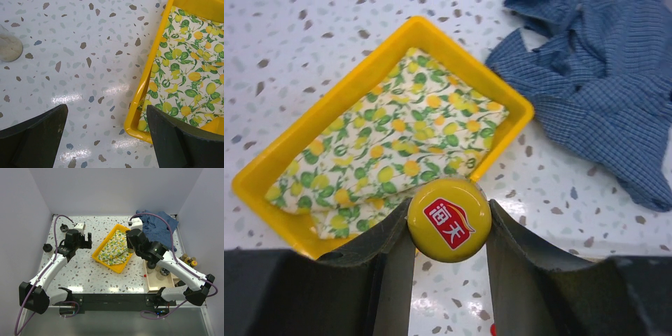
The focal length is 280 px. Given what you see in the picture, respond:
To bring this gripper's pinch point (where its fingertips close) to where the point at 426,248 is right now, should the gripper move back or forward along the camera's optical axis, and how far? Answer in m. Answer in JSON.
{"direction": "back", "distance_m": 0.044}

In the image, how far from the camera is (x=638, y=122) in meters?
0.408

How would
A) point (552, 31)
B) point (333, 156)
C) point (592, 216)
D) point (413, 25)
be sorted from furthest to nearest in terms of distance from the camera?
point (552, 31)
point (592, 216)
point (413, 25)
point (333, 156)

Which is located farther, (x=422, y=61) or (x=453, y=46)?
(x=422, y=61)

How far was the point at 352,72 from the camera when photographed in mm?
402

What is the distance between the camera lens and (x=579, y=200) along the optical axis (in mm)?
461

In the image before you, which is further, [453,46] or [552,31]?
[552,31]

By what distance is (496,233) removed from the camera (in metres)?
0.097

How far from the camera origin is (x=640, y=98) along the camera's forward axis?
394mm

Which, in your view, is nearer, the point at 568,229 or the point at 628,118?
the point at 628,118

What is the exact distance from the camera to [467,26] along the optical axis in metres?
0.510

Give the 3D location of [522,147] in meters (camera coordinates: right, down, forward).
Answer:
(0.118, -0.043, 0.471)

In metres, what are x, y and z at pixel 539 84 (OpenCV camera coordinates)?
(0.142, -0.143, 0.449)

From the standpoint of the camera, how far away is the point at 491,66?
1.487 ft

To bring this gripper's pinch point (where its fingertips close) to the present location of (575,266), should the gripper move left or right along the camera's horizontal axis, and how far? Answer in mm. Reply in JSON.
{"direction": "right", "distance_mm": 16}

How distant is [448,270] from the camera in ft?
1.371

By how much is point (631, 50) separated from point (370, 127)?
0.443 meters

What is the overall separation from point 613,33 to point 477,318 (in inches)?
19.74

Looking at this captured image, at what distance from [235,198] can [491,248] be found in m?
0.472

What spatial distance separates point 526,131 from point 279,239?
42.8 cm

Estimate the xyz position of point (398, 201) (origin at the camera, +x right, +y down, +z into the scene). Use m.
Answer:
(-0.083, 0.043, 0.412)

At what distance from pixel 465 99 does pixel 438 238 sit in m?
0.373

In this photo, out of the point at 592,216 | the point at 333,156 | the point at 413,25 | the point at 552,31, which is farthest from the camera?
the point at 552,31

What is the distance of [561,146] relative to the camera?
0.478 m

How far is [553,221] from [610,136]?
156mm

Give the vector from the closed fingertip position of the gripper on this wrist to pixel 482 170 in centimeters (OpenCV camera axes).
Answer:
(4.2, -2.0, 24.1)

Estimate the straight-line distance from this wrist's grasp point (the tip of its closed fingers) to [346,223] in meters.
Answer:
0.299
